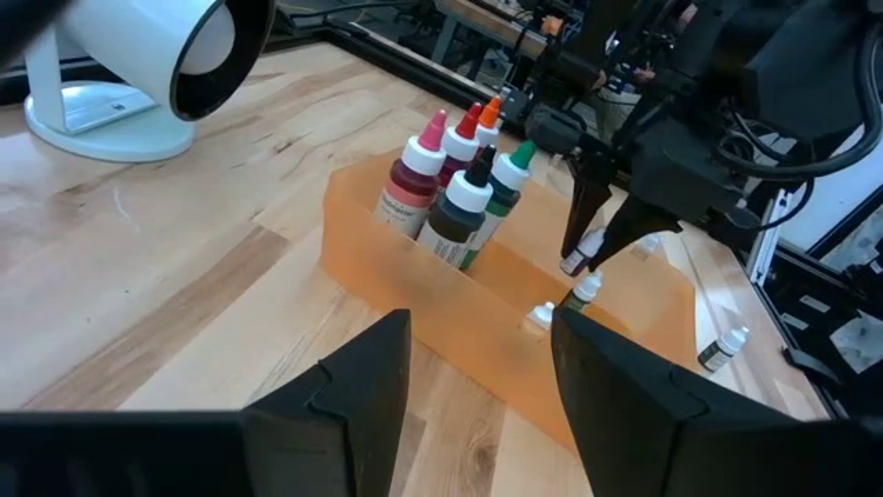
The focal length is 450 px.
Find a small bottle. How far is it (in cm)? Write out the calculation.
Pixel: (725, 347)
Opposite edges: (704, 365), (746, 329)
Size in pixels = √((746 − 704)² + (365 − 329)²) = 55 px
True size ≈ 5.0 cm
Depth = focal length × true size / size in pixels = 450 × 5.0 / 55 = 40.9 cm
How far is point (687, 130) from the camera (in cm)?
28.5
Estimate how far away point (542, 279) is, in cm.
43.7
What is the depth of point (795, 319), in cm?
75.6
